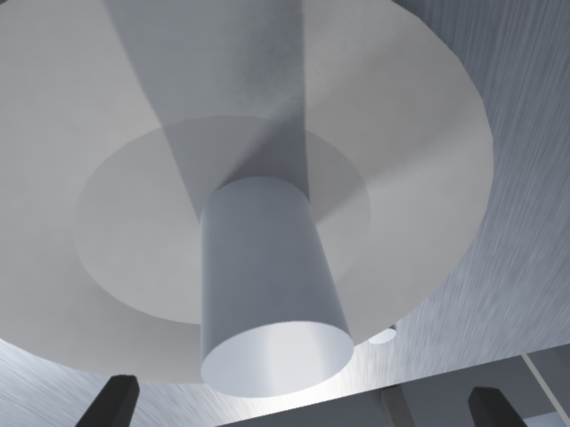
nearest to cam (the coin at pixel [383, 336]|the cylinder at pixel [266, 294]) ... The cylinder.
depth to the spot at [10, 6] ... 3.4 inches.
more distant of the plate at pixel [200, 123] / the spot at [352, 205] ... The spot at [352, 205].
further back: the spot at [197, 391] or the spot at [57, 97] ... The spot at [197, 391].
the spot at [123, 339] distance from lens ... 7.3 inches.
depth reading for the spot at [405, 273] ... 7.3 inches.
the spot at [334, 222] camera depth ... 6.5 inches.
